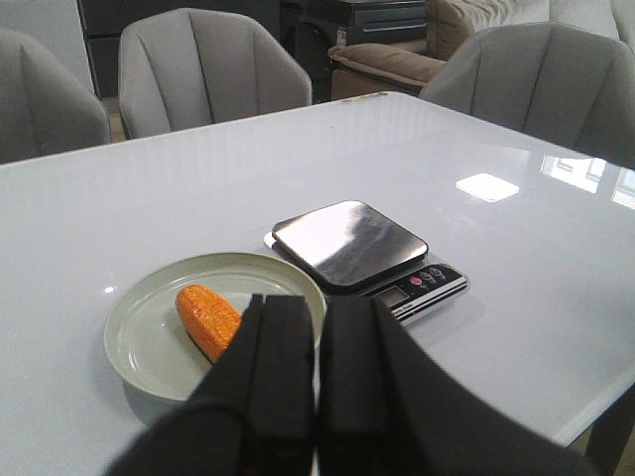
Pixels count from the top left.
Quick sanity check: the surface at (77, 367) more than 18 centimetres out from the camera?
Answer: yes
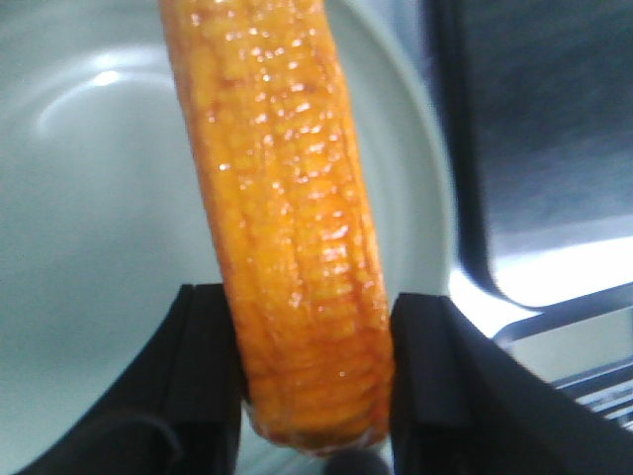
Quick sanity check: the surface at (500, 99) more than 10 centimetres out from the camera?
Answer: yes
